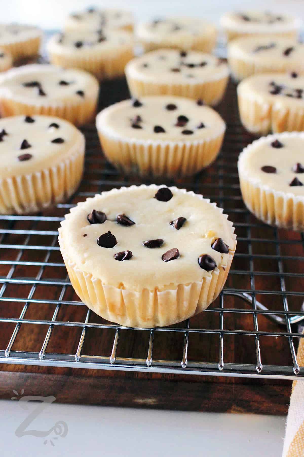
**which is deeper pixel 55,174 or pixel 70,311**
pixel 55,174

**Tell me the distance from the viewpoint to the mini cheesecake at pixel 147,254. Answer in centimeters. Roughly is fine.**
29 cm

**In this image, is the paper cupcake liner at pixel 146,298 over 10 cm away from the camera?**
yes

